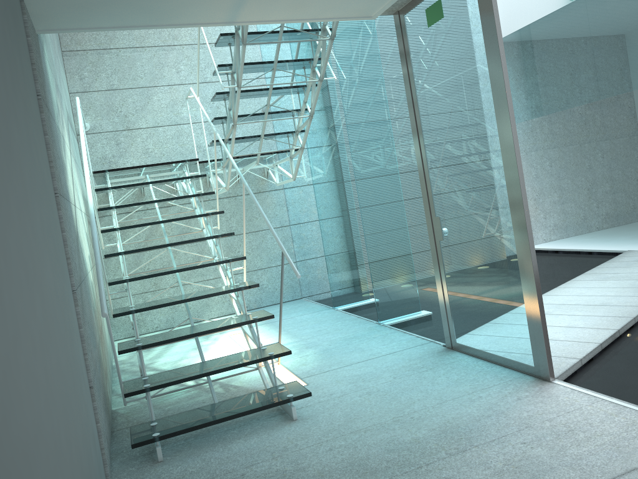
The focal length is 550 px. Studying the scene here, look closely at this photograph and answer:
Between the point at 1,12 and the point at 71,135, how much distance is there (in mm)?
2949

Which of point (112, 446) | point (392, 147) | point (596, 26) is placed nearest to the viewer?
point (112, 446)

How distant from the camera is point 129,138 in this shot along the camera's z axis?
5.46m

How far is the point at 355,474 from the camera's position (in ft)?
6.62

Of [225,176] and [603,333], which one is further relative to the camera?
[225,176]

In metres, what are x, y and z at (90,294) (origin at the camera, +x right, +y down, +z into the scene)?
(-1.31, 0.43, 3.18)

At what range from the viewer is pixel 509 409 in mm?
2352

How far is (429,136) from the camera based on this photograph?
3184mm

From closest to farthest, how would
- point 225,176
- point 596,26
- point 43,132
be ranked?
point 43,132
point 225,176
point 596,26

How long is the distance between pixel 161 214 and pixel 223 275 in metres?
1.97

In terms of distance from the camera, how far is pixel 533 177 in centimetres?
719

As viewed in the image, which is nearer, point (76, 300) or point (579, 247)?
point (76, 300)

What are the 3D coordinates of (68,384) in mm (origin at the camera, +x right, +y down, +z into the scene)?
(-740, 484, 1630)

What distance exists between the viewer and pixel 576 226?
7.42m

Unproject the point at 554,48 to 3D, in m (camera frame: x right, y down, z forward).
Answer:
(2.62, -1.91, 6.13)

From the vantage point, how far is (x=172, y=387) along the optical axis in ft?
11.5

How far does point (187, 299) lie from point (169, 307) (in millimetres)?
2546

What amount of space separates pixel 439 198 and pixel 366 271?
1299mm

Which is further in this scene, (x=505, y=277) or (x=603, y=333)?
(x=603, y=333)

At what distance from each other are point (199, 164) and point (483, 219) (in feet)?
9.45

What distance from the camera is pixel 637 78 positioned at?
527 centimetres

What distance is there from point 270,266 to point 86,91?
251 centimetres

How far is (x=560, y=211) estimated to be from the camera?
7336mm
